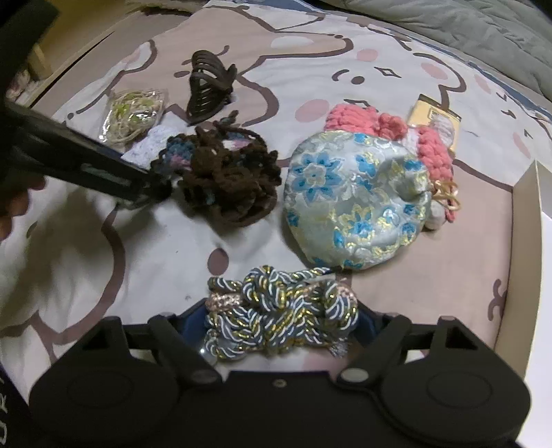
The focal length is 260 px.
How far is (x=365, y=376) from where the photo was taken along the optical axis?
2.15 inches

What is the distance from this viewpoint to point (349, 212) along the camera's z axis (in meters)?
0.144

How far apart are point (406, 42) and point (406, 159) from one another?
13.81 inches

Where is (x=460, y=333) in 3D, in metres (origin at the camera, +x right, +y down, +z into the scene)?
(0.064, 0.033, 0.071)

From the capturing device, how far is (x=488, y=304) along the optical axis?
14.5 centimetres

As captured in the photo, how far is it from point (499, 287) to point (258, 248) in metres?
0.196

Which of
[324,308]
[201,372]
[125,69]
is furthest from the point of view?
[125,69]

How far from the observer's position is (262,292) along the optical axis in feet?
0.383

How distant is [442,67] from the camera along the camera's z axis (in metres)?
0.274

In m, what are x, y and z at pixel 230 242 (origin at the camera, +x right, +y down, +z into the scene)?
(-0.036, 0.002, 0.178)

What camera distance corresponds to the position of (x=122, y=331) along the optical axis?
7.1 cm

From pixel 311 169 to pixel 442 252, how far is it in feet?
0.380

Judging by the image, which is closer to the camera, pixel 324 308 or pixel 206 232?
pixel 324 308

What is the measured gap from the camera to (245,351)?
0.119m

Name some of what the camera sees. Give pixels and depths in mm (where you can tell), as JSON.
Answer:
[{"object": "floral brocade pouch", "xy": [355, 203], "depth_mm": 143}, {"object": "twisted cord knot", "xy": [279, 310]}]

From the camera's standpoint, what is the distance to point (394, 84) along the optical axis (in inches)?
9.87

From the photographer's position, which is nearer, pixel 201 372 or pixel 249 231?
pixel 201 372

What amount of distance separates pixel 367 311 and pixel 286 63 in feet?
1.034
